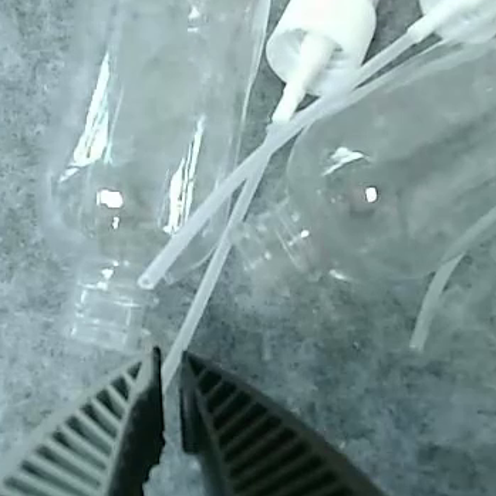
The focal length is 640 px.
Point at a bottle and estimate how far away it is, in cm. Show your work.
Position in the image: (162, 67)
Edge pixels: (54, 118), (234, 161)
Size in pixels = sqrt((234 - 54)^2 + (161 - 118)^2) = 185 px
True size: about 5.2 cm
Distance = focal length * true size / size in pixels = 640 * 5.2 / 185 = 18.0 cm
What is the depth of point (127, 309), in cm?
16.1
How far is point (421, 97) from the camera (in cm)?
16.5
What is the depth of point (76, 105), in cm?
17.8
